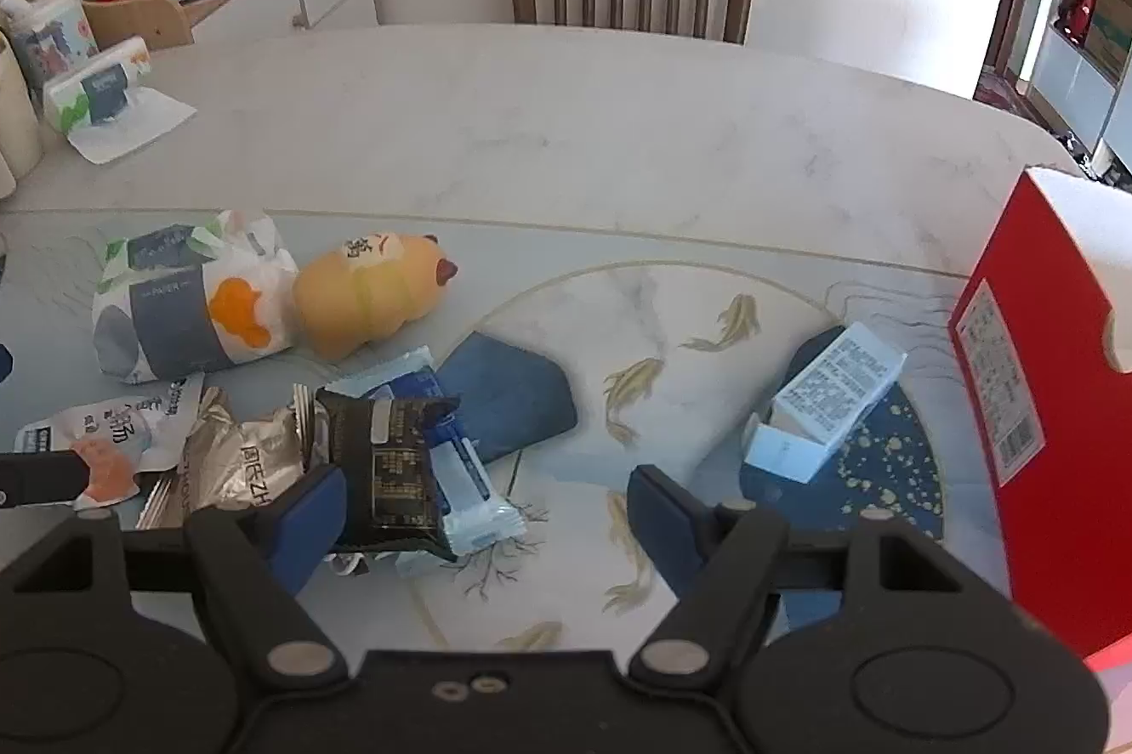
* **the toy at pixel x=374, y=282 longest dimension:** 0.075 meters
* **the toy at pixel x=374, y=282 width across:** 0.047 meters
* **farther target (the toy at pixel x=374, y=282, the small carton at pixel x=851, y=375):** the toy
